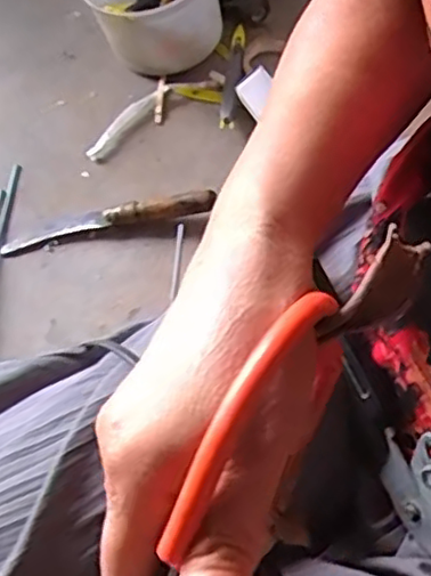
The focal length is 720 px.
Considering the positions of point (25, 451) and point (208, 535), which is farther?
point (25, 451)

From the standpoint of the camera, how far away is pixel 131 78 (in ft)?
2.920

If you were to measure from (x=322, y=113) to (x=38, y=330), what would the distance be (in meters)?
0.534

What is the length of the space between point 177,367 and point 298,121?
109 millimetres

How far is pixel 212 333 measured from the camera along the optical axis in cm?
23.4

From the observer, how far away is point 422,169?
33.3 centimetres

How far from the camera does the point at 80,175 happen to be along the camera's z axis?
32.86 inches

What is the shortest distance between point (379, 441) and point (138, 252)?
46.7cm

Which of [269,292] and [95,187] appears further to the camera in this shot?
[95,187]

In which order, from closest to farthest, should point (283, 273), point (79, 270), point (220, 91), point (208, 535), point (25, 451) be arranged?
point (208, 535) < point (283, 273) < point (25, 451) < point (79, 270) < point (220, 91)

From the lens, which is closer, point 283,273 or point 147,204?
point 283,273

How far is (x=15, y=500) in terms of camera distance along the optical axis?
31.6 centimetres

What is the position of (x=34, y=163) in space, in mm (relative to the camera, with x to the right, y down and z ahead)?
(-208, -145, 845)

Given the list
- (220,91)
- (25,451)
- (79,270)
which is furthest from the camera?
(220,91)

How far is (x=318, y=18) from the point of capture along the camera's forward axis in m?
0.323

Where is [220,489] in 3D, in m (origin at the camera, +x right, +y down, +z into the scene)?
(0.002, 0.058, 0.220)

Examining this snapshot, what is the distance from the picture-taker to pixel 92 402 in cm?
33.5

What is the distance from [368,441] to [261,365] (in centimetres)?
15.3

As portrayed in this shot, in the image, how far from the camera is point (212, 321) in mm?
238

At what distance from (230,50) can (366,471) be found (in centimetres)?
64.2

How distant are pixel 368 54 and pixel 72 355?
22.6 centimetres

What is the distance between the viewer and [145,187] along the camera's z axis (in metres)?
0.805

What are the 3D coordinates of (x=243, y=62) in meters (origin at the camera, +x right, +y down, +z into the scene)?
(0.034, -0.282, 0.872)
